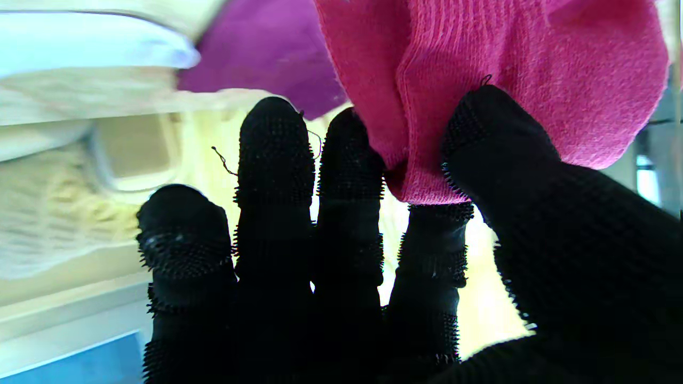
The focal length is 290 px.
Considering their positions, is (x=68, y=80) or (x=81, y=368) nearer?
(x=68, y=80)

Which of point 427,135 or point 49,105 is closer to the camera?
point 427,135

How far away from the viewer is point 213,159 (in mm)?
492

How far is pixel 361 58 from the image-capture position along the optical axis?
0.284 feet

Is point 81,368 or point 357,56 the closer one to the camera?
point 357,56

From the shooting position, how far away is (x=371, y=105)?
0.088m

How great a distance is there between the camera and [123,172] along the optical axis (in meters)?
0.427

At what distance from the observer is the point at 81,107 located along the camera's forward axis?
1.121 ft

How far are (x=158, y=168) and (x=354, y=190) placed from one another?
45.2 cm

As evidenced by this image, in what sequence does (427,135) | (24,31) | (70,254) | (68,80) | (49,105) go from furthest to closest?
(70,254), (49,105), (68,80), (24,31), (427,135)

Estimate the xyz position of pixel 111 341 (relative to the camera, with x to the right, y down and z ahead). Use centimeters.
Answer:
(-28.7, 18.5, 36.7)

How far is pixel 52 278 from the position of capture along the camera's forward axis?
353 millimetres

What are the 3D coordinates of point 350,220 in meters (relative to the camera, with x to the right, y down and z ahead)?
(0.005, 0.008, 0.099)

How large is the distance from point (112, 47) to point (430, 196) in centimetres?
26.9

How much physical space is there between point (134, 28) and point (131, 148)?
28.1cm

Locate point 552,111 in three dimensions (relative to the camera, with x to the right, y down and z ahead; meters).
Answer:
(0.073, -0.029, 0.097)

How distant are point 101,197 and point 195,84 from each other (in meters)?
0.254

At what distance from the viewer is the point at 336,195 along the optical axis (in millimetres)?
99

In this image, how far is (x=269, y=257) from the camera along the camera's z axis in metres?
0.090

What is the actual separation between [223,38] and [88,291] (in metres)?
0.357

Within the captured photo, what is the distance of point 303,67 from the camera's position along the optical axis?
31.7 centimetres

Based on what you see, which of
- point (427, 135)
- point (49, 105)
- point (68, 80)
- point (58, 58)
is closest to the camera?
point (427, 135)

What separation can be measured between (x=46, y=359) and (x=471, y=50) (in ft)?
1.693
